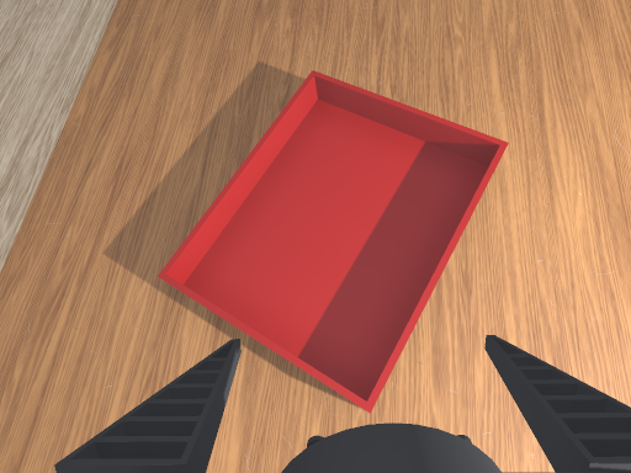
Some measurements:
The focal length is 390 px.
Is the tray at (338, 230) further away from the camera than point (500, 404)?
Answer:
yep
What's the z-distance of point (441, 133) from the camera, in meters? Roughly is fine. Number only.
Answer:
0.43
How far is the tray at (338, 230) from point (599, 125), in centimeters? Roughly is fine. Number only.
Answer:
32
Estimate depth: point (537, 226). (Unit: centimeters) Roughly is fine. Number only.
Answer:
40
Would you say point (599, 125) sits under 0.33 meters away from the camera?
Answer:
nope
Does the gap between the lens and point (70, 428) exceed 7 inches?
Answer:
yep
